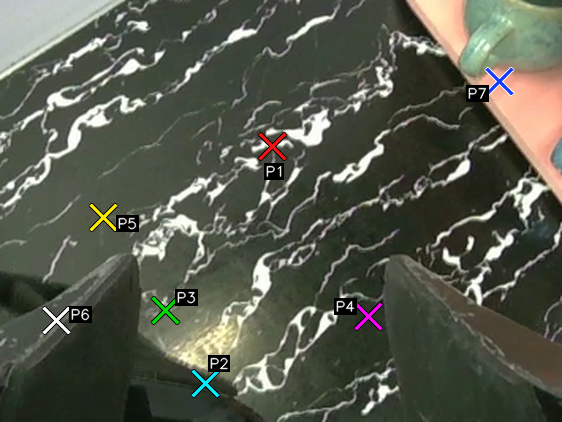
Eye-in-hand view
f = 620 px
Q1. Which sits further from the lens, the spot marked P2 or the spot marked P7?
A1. the spot marked P7

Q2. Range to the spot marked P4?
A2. about 488 mm

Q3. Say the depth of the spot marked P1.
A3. about 545 mm

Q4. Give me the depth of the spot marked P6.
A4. about 100 mm

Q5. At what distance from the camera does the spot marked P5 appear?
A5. about 534 mm

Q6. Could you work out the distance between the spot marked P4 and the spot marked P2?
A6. about 339 mm

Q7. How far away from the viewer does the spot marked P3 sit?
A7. about 502 mm

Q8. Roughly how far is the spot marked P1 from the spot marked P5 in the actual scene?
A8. about 160 mm

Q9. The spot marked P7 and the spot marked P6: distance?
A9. about 489 mm

